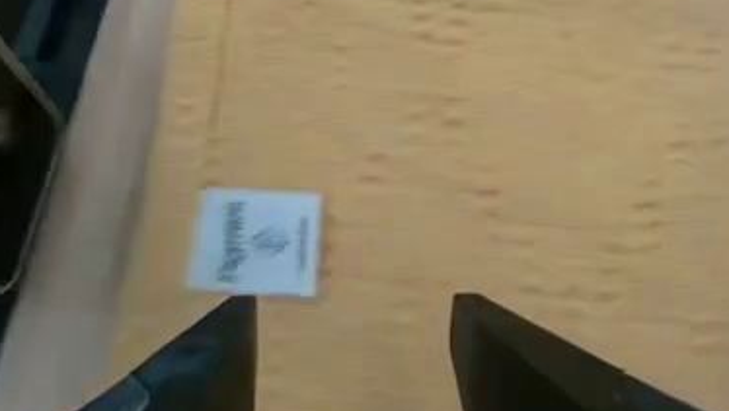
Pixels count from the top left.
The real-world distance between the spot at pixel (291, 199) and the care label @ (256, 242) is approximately 1.4 cm.
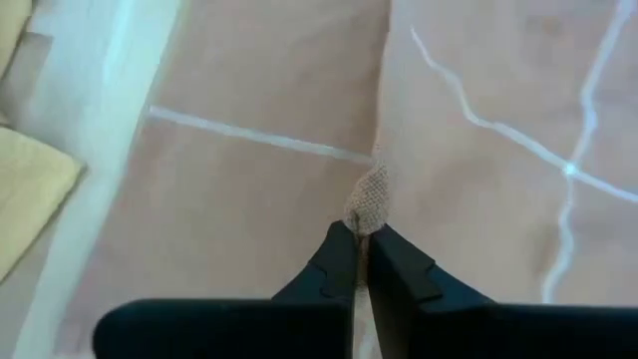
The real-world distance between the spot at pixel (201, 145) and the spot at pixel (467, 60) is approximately 20.2 cm.
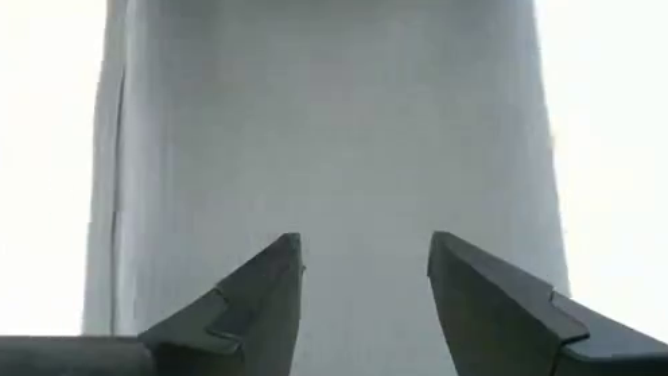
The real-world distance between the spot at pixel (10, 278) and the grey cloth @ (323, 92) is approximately 15.2 cm.
